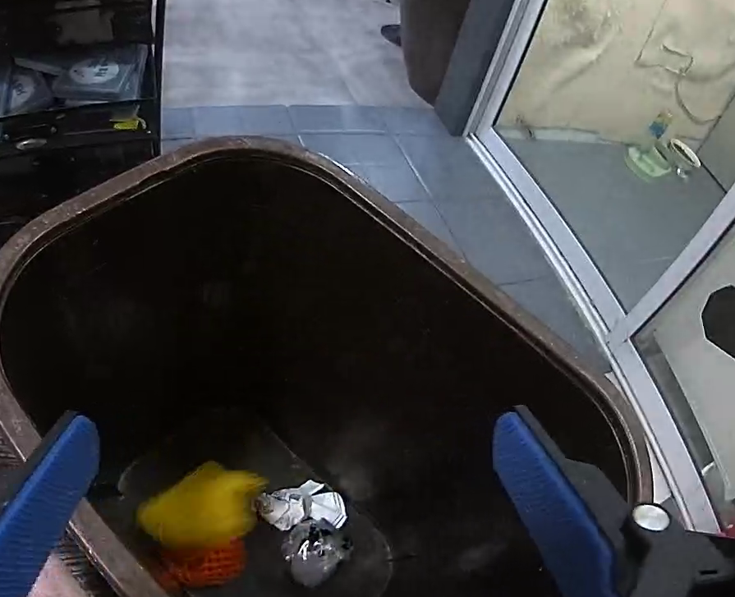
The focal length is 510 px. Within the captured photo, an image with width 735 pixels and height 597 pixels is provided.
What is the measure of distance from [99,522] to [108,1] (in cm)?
64.3

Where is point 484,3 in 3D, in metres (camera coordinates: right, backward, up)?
(0.370, -1.268, 0.846)

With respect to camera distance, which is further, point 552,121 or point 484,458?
point 552,121

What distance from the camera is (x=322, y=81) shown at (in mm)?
1862

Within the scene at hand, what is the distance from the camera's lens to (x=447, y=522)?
0.366 metres

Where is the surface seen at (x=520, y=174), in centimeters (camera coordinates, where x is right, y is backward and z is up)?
(46.4, -143.3, 36.2)

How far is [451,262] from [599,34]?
155.5cm

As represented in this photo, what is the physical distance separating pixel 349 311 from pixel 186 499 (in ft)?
0.618

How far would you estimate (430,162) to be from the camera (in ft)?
4.815

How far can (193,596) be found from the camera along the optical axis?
0.365 meters

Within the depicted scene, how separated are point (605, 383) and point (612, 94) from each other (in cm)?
174.6

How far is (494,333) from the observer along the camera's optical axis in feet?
0.829

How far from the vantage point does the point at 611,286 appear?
1.220 m

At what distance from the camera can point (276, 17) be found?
7.286 ft

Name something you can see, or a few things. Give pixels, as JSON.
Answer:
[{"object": "glass partition", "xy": [624, 51]}, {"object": "orange foam net", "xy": [212, 562]}, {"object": "dark brown trash bin", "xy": [584, 354]}]

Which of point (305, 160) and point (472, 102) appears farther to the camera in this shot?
point (472, 102)

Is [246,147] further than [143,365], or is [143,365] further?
[143,365]

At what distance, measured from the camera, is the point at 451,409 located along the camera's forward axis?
30.6 cm
